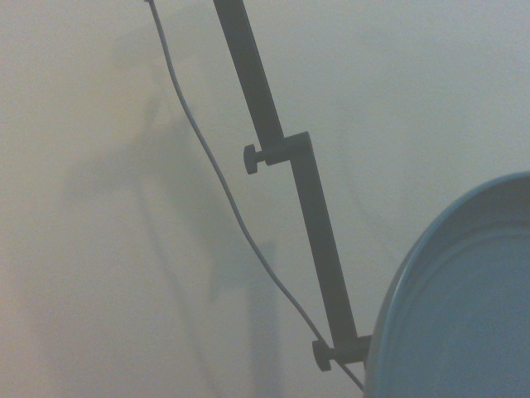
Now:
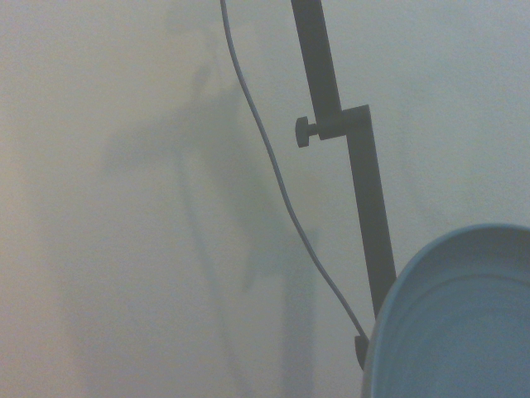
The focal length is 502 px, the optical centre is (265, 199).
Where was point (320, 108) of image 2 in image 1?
[265, 137]
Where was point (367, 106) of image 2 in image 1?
[306, 132]
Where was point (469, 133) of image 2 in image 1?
[401, 145]
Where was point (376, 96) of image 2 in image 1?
[315, 117]
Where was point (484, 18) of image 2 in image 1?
[404, 41]
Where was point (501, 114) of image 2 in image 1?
[426, 126]
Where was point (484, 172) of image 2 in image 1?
[416, 179]
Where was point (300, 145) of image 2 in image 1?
[249, 171]
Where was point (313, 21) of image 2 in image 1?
[250, 60]
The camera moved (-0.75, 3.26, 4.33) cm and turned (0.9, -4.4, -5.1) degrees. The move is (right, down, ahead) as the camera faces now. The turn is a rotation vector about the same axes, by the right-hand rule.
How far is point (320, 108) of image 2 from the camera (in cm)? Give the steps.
Match in image 1: (265, 137)
Lens distortion: small
Without the rotation = (265, 137) rotated by (-0.9, 4.4, 5.1) degrees = (309, 147)
Disparity in y = 147 - 108 = 39 px
Pixels from centre = 147 - 199 = -52 px
Depth = (focal length · move down - pixels from centre · move ahead) / disparity = (502 · 3.26 - (-52) · 4.33) / 39 = (1636.52 - (-225.16)) / 39 = 1861.68 / 39 = 47.7 cm
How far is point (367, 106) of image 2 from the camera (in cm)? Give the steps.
Match in image 1: (306, 132)
Lens distortion: small
Without the rotation = (306, 132) rotated by (-0.9, 4.4, 5.1) degrees = (350, 145)
Disparity in y = 145 - 106 = 39 px
Pixels from centre = 145 - 199 = -54 px
Depth = (focal length · move down - pixels from centre · move ahead) / disparity = (502 · 3.26 - (-54) · 4.33) / 39 = (1636.52 - (-233.82)) / 39 = 1870.34 / 39 = 48.0 cm
